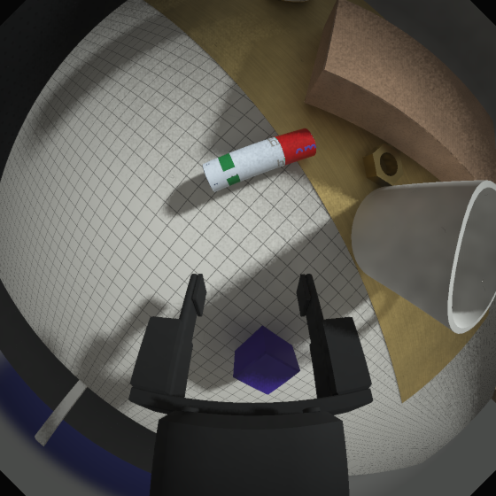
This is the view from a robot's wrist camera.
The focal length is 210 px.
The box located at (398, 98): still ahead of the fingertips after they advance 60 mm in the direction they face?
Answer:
no
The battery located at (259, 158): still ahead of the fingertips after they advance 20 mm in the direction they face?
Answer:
yes
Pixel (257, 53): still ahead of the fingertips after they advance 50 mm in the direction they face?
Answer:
yes
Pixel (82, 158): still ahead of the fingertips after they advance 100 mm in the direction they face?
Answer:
no
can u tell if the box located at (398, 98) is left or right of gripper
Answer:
Should be right.
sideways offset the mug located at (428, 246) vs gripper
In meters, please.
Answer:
For the mug located at (428, 246): 0.071 m right.
